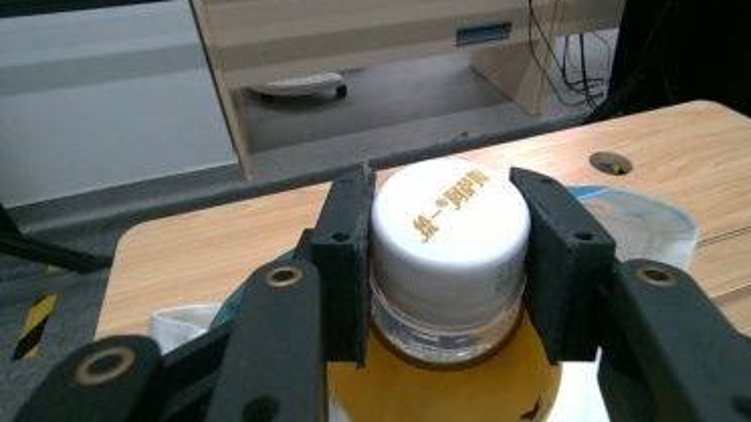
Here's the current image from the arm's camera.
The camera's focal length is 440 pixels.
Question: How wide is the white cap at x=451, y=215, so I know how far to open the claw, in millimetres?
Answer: 29 millimetres

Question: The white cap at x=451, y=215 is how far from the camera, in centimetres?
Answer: 8.7 centimetres

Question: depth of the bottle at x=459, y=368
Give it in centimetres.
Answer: 8.8 centimetres

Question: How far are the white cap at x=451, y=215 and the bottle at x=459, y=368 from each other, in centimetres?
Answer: 3.1 centimetres

